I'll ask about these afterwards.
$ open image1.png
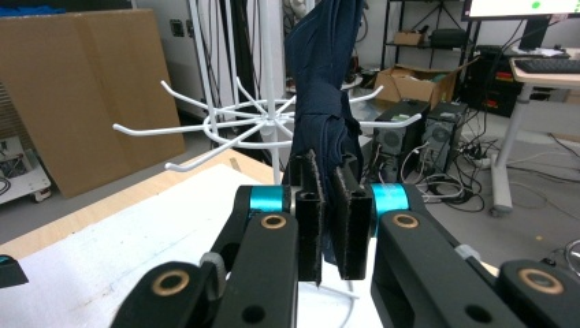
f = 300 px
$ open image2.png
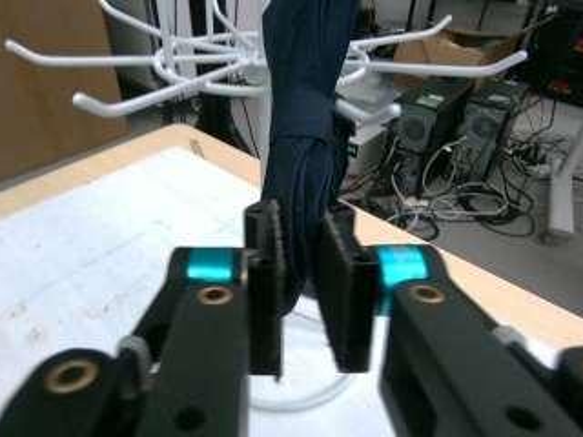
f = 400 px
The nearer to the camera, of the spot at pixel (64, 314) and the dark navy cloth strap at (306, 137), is the dark navy cloth strap at (306, 137).
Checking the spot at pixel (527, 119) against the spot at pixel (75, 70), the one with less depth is the spot at pixel (75, 70).
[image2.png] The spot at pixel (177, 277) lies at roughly 0.3 feet from the camera.
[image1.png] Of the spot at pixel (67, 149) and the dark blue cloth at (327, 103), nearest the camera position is the dark blue cloth at (327, 103).
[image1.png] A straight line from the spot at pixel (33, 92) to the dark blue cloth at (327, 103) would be 6.1 feet long.
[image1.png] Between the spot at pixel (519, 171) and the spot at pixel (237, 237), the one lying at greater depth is the spot at pixel (519, 171).
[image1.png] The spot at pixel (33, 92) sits 4.7 feet from the camera.
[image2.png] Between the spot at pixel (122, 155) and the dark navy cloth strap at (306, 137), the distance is 1.6 feet.
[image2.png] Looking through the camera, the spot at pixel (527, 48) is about 8.0 feet away.
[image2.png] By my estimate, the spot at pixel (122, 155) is 1.8 feet from the camera.
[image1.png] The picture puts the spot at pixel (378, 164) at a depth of 5.3 feet.
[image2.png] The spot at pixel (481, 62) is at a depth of 7.4 feet.
